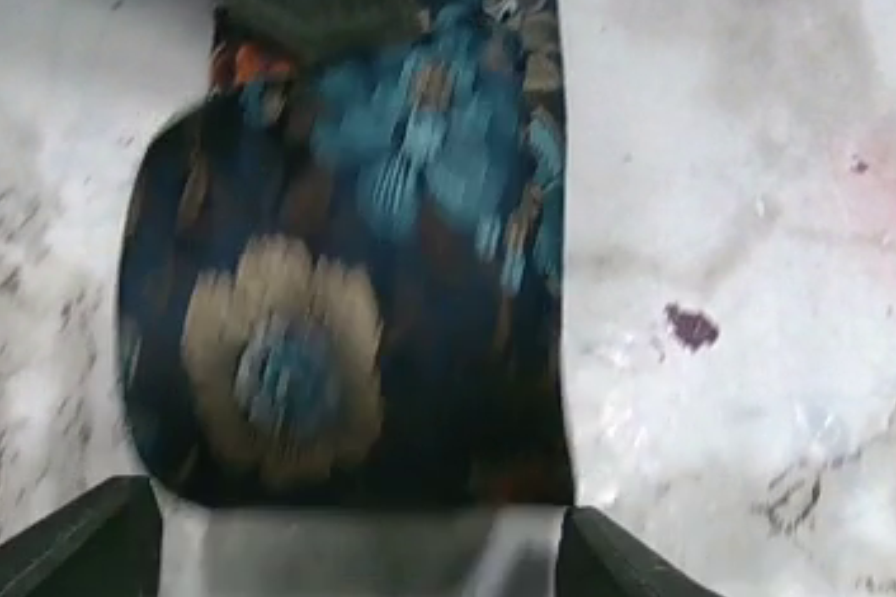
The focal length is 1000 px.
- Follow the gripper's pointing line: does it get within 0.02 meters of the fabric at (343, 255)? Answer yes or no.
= no
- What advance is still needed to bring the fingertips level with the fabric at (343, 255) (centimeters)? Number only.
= 1.2
